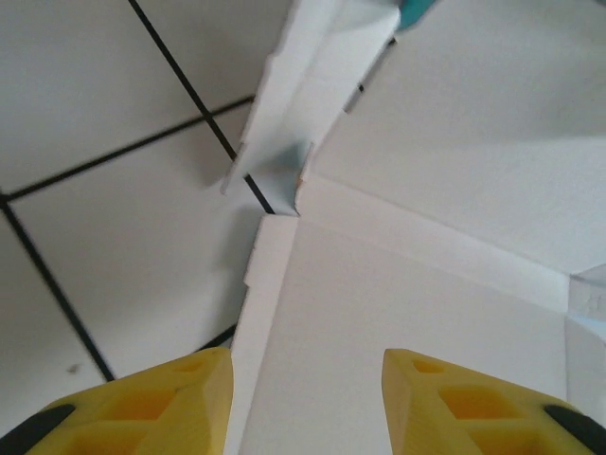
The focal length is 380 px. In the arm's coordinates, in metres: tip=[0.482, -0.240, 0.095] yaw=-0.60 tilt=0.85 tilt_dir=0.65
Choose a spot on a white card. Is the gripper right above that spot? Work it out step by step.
White card: at (426, 313)
Going straight down, the gripper lands at: (241, 362)
Error right in the image ≈ 0.103 m
Error up in the image ≈ 0.026 m
Image right, in the arm's axes = (cos(yaw), sin(yaw)) = (cos(-0.60), sin(-0.60)) = (0.825, -0.565)
Image up, in the arm's axes = (-sin(yaw), cos(yaw)) = (0.565, 0.825)
Move = error right × image right + error up × image up = 0.103 × (0.825, -0.565) + 0.026 × (0.565, 0.825) = (0.100, -0.037) m
New position = tip + move = (0.482, -0.240) + (0.100, -0.037) = (0.582, -0.277) m
Distance to move = √(0.100² + (-0.037)²) = 0.107 m
Lined up (within 0.02 m)? 0.107 ≥ 0.02, so no
